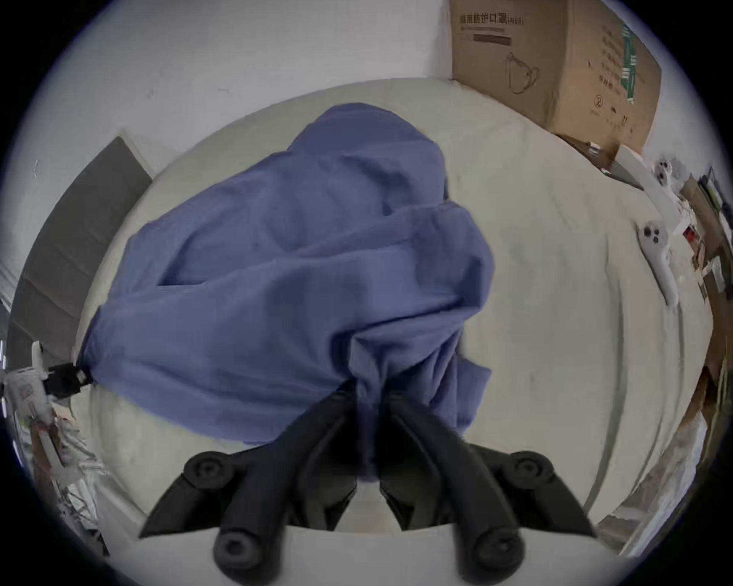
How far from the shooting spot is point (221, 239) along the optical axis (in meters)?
0.204

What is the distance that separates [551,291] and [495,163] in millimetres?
176

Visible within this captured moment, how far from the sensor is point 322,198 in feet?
0.667

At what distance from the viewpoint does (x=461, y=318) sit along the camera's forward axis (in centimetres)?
12.9

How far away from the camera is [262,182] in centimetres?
22.6

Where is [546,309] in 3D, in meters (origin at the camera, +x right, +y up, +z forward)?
(0.132, -0.012, 0.123)

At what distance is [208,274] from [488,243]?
0.889ft

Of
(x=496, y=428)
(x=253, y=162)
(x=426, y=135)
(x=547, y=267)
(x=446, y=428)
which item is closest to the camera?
(x=446, y=428)

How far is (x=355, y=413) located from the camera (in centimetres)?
8.5

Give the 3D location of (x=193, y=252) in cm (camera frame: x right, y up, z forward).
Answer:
(-20.9, 5.0, 20.5)

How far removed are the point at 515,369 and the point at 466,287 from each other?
65mm

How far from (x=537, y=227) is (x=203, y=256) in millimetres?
350

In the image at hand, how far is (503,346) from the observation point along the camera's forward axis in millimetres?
119

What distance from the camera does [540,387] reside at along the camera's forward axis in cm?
10.2

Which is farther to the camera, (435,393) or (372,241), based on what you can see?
(372,241)

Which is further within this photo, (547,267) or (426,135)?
(426,135)

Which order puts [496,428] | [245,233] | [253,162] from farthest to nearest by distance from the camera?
[253,162] → [245,233] → [496,428]

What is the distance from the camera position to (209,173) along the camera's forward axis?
1.084ft

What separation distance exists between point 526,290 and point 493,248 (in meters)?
0.042

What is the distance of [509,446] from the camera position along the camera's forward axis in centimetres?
9.0

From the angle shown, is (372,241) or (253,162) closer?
(372,241)

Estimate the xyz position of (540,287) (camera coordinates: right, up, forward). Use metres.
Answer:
(0.133, 0.004, 0.131)
